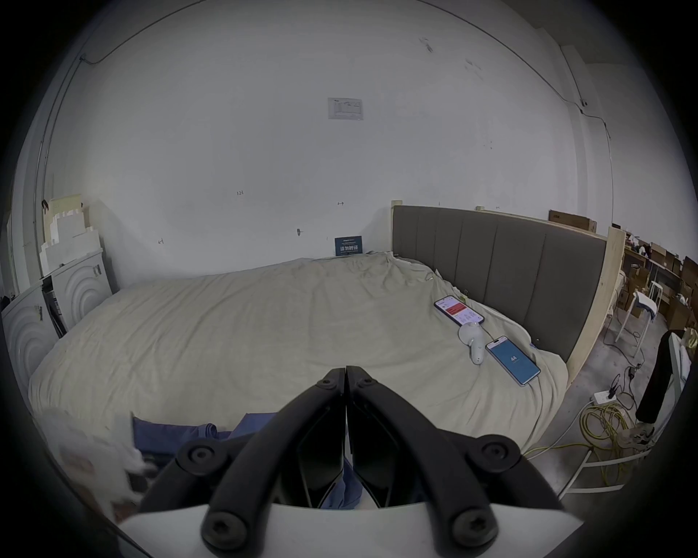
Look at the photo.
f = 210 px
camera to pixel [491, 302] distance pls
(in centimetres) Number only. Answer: 52.7
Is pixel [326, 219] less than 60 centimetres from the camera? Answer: no
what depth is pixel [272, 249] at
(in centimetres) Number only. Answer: 121.4
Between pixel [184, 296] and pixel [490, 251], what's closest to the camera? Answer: pixel [490, 251]
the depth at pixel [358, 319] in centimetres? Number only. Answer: 59.5
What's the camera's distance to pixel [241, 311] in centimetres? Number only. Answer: 65.2
